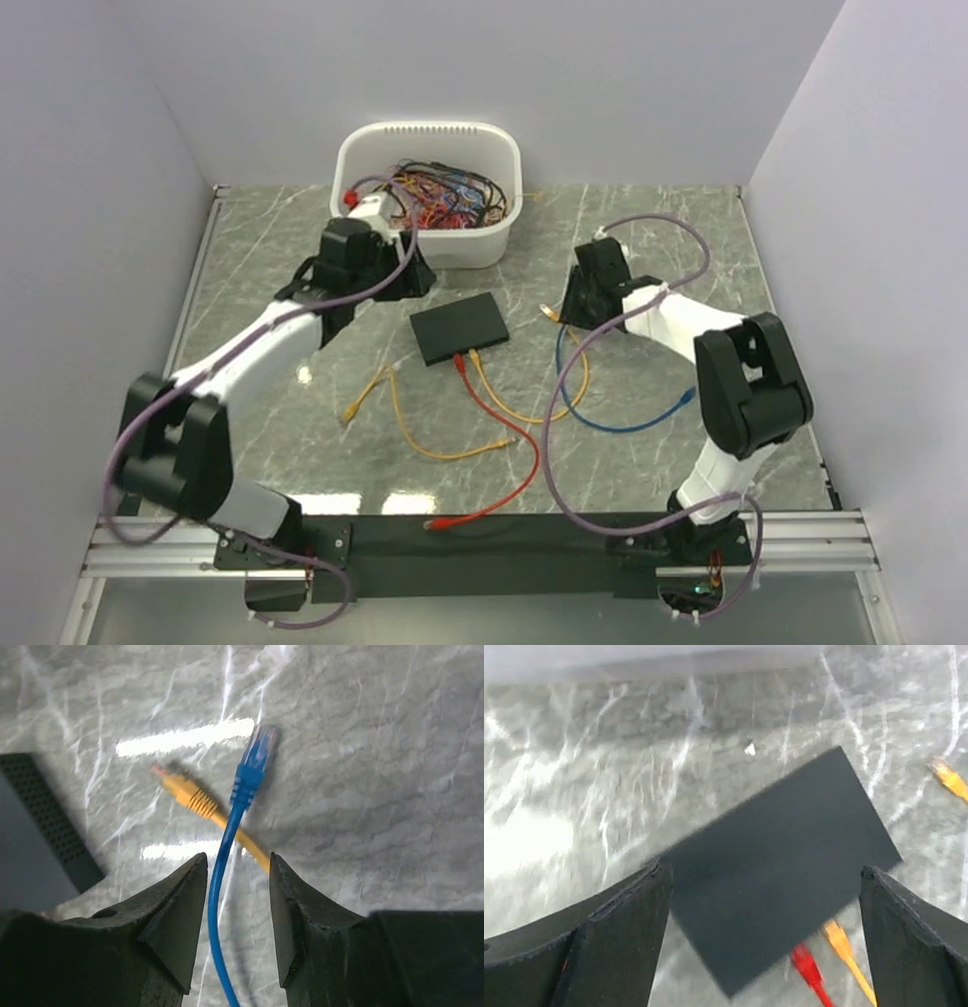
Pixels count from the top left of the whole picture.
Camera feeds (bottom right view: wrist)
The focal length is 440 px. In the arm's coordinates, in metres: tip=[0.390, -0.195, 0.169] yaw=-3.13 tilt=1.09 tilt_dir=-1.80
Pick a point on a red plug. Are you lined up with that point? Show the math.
Red plug: at (807, 967)
Where the gripper would land, going straight down: (686, 879)
Offset right in the image ≈ 0.086 m
Offset up in the image ≈ -0.056 m
Image right, in the arm's axes = (cos(yaw), sin(yaw)) = (cos(-3.13), sin(-3.13)) = (-1.000, -0.012)
Image up, in the arm's axes = (-sin(yaw), cos(yaw)) = (0.012, -1.000)
Move = offset right × image right + offset up × image up = 0.086 × (-1.000, -0.012) + (-0.056) × (0.012, -1.000) = (-0.087, 0.055) m
Target = tip + move = (0.390, -0.195) + (-0.087, 0.055) = (0.303, -0.140) m
Length of the move = √((-0.087)² + 0.055²) = 0.103 m
Lined up (within 0.02 m)? 0.103 ≥ 0.02, so no
